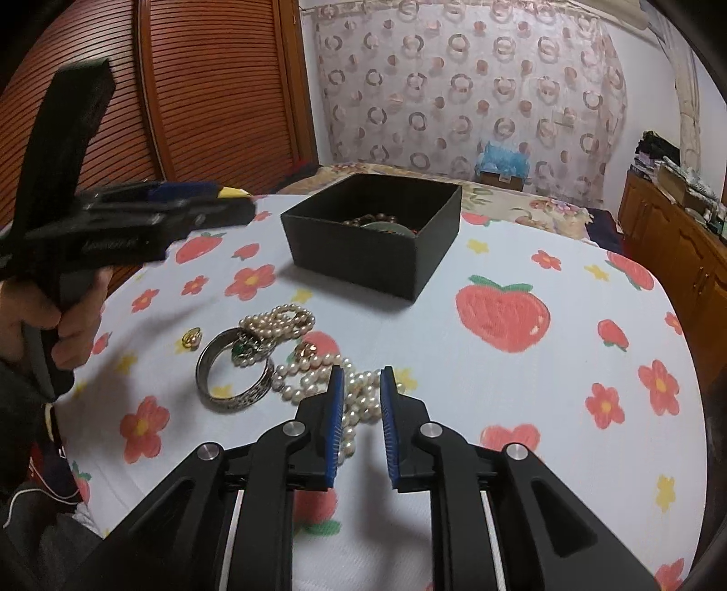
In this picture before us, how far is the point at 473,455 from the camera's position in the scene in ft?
0.224

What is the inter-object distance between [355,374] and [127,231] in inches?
5.77

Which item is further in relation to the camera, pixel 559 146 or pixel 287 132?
pixel 559 146

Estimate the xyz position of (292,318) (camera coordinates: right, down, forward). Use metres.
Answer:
(-0.055, 0.009, 0.216)

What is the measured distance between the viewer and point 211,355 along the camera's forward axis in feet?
0.620

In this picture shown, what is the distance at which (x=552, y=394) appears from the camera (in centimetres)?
14.1

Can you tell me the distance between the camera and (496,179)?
1.549 meters

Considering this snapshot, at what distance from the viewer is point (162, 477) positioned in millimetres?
119

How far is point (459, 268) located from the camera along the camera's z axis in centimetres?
24.3

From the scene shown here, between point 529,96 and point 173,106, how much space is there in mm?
2012

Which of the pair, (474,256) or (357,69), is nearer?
(474,256)

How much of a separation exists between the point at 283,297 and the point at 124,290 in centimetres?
28.0

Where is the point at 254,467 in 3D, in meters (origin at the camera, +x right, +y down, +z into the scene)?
(-0.027, 0.040, 0.058)

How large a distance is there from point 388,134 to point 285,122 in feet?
3.447

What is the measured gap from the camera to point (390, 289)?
22.0cm

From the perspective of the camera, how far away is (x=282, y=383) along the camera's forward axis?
0.555 ft

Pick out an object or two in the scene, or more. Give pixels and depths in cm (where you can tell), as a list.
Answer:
- black box [372, 232]: 19.2 cm
- strawberry-print cloth [568, 364]: 15.4 cm
- silver bangle [233, 368]

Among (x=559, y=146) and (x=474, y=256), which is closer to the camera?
(x=474, y=256)
